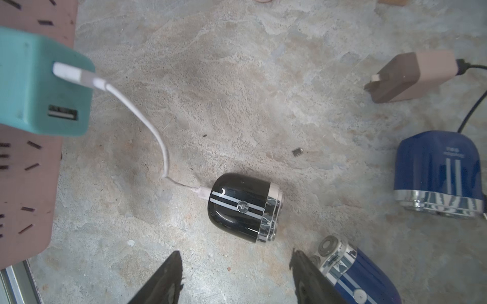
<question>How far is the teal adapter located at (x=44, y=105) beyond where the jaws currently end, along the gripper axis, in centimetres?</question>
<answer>3.0 centimetres</answer>
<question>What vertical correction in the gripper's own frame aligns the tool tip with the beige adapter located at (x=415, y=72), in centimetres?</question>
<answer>Up by 8.6 centimetres</answer>
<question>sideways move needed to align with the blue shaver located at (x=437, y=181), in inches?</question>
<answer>Right by 6.5 inches</answer>
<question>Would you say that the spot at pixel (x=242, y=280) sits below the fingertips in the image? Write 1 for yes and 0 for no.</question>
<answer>1</answer>
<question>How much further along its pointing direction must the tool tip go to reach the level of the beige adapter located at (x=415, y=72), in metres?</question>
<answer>0.103 metres</answer>
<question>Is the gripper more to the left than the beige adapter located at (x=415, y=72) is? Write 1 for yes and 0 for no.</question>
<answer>1</answer>
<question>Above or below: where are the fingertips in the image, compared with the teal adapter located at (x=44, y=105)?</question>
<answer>Below</answer>
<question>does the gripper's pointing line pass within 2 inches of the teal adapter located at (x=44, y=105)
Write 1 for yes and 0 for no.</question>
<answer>0</answer>
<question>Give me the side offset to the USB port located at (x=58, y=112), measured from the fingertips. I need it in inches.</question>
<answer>Left by 4.0 inches</answer>
